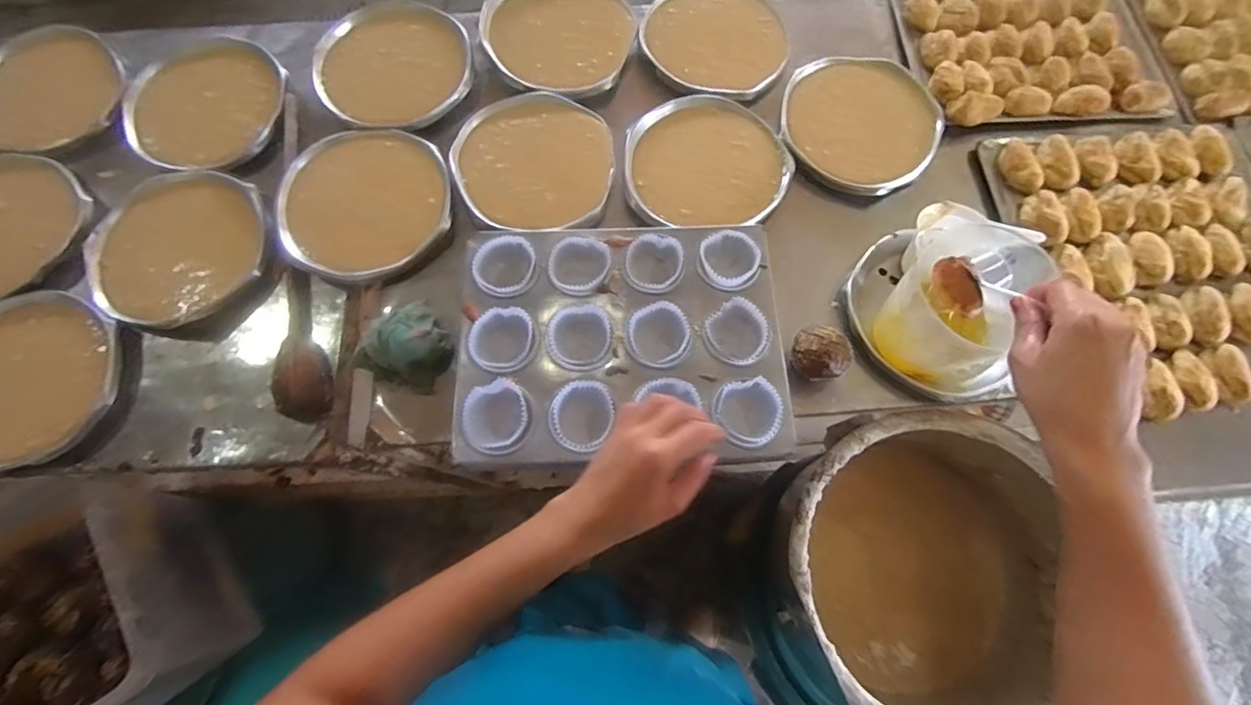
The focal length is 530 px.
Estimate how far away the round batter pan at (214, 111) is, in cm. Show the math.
Edges: (122, 104), (284, 103)
True span: about 20.8 cm
Span in pixels = sqrt((284 - 122)^2 + (104 - 103)^2) = 162 px
Distance from the camera = focal length * true span / span in pixels = 530 * 20.8 / 162 = 68.0 cm
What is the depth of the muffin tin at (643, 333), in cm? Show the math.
Edges: (457, 350), (784, 353)
True span: about 34.6 cm
Span in pixels = sqrt((784 - 457)^2 + (353 - 350)^2) = 327 px
Distance from the camera = focal length * true span / span in pixels = 530 * 34.6 / 327 = 56.1 cm
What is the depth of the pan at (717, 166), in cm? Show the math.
Edges: (624, 166), (795, 166)
True span: about 21.2 cm
Span in pixels = 795 - 624 = 171 px
Distance from the camera = focal length * true span / span in pixels = 530 * 21.2 / 171 = 65.7 cm
